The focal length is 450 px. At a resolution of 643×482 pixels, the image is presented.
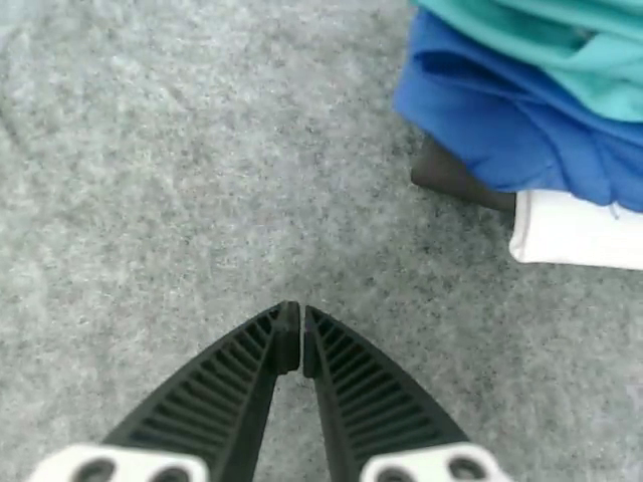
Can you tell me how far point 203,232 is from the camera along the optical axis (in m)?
0.14

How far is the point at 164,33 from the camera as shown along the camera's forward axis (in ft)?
0.48

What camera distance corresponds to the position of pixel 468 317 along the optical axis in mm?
139

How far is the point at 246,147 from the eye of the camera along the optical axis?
143 mm

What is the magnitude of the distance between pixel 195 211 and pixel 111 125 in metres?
0.04

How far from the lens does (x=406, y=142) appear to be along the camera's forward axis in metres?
0.14

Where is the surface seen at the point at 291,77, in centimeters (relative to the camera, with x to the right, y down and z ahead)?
(-1.3, -5.2, 14.5)

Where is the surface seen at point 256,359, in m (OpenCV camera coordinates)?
(-0.017, 0.027, 0.104)

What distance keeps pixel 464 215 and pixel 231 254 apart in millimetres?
74

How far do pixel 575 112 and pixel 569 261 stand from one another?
4.0 centimetres

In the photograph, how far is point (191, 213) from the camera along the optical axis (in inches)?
5.51

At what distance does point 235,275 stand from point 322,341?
1.61 inches

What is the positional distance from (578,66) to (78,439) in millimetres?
157

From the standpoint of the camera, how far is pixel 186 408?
0.09 metres

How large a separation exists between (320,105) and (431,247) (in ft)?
0.19

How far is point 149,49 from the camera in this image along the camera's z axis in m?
0.14

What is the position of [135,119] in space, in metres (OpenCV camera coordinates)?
(-0.061, -0.038, 0.142)

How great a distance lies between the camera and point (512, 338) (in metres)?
0.14
